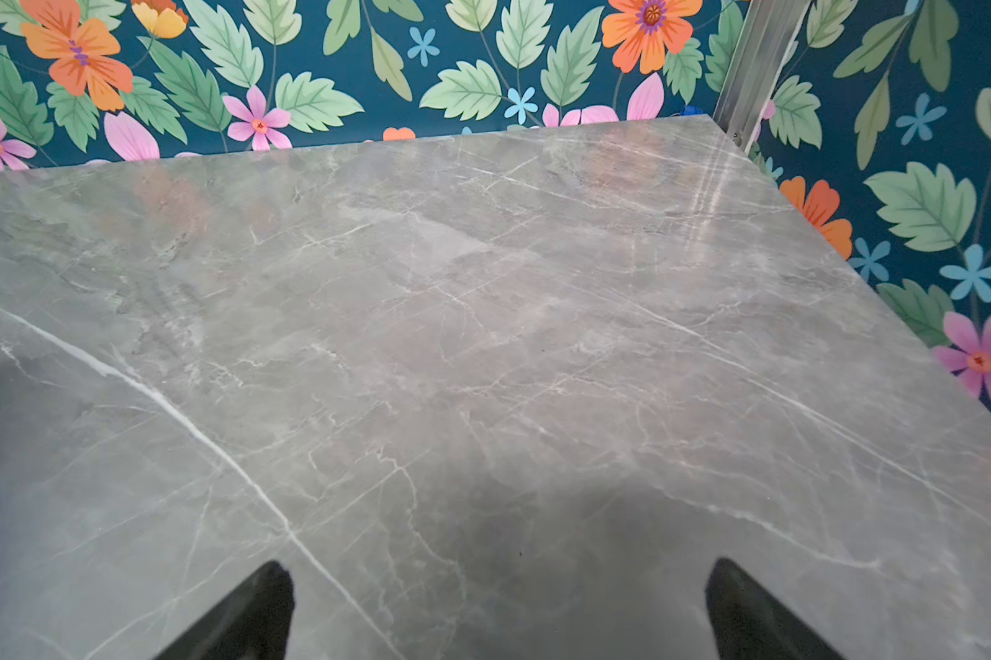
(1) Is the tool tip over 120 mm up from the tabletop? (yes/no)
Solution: No
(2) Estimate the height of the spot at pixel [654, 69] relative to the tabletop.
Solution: 39 mm
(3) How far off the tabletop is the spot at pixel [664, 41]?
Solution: 59 mm
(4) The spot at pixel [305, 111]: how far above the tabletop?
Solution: 24 mm
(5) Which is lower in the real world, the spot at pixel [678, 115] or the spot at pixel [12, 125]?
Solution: The spot at pixel [678, 115]
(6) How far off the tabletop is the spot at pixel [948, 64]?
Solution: 83 mm
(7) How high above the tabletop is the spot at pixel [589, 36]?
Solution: 65 mm
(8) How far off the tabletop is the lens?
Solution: 176 mm
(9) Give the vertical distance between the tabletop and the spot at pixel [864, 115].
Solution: 43 mm
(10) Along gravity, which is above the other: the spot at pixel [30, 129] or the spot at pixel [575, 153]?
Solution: The spot at pixel [30, 129]
